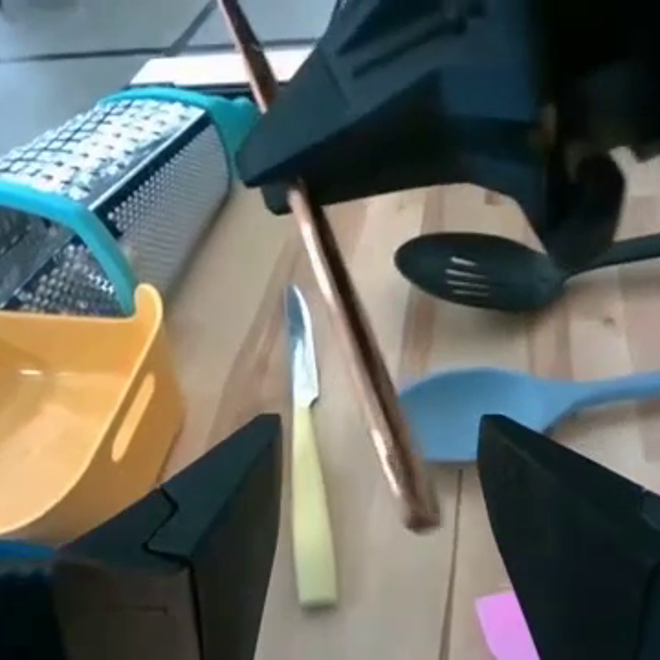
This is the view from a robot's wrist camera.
In the camera's view, which direction should the gripper travel to get farther from the black ladle near (475,268), right or left? left
Is a rightward sweep from the image centre the one that risks meeting the pale grey spoon near (446,402)? yes
